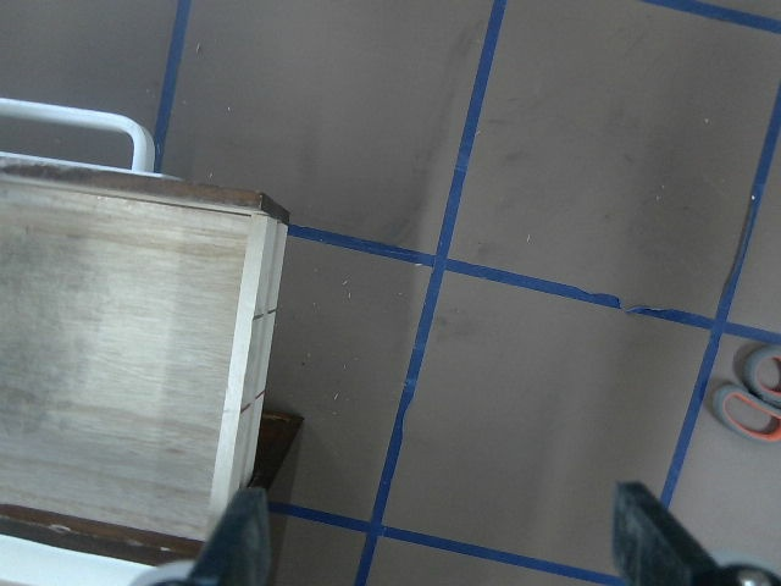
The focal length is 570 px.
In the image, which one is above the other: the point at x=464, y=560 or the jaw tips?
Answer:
The jaw tips.
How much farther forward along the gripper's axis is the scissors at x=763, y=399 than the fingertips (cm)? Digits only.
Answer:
31.1
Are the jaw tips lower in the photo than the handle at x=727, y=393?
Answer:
Yep.
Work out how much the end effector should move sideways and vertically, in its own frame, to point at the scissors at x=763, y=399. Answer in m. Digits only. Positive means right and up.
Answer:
0.296, -0.063
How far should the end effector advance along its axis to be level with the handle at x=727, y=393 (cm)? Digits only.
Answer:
30.8
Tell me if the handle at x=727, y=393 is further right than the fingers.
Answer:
Yep.
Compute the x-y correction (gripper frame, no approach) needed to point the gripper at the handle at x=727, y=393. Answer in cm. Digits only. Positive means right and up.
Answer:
26.4, -5.7
